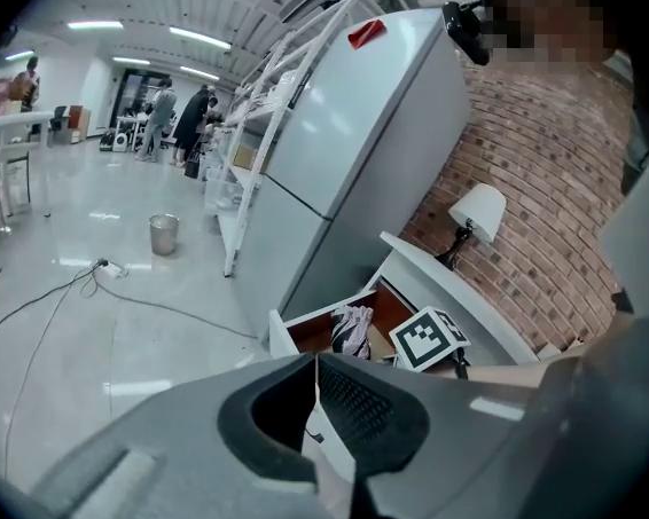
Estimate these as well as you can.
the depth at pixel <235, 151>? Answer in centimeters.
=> 103
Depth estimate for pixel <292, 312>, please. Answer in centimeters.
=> 70
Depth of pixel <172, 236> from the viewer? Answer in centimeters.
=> 85
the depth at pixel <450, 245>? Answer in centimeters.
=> 72
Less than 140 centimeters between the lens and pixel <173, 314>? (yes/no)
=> yes
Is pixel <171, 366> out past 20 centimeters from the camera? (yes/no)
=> yes
